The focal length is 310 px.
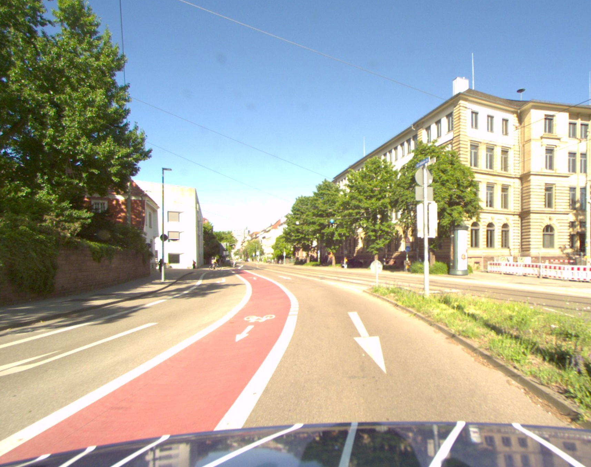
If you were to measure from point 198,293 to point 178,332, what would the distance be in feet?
32.6

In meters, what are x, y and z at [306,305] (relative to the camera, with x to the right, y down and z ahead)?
(0.38, 2.64, 11.60)

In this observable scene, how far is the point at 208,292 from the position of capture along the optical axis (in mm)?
18277

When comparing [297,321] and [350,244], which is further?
[350,244]

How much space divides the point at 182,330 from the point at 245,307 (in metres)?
3.74

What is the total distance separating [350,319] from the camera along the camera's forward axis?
8359 mm

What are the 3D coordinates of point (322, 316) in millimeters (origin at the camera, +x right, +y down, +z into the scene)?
(773, 2451, 9267)

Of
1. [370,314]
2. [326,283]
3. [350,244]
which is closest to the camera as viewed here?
[370,314]

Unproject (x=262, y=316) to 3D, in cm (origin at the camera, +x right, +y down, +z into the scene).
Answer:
(-101, 253, 980)

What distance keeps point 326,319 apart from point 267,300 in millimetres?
5560

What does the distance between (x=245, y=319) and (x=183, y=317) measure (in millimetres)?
2378

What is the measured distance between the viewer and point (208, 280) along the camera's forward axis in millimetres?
27871

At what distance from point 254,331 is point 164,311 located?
18.4 feet

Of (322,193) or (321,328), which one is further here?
(322,193)

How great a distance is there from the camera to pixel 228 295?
635 inches

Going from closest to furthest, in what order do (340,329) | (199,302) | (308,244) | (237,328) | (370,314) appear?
(340,329), (237,328), (370,314), (199,302), (308,244)

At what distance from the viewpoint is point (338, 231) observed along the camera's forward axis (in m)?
53.5

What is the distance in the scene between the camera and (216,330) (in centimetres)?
818

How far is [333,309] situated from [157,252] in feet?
170

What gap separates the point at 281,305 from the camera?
38.9ft

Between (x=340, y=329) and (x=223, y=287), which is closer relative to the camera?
(x=340, y=329)

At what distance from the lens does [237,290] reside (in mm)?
19132

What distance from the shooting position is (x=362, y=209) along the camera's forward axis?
4027cm
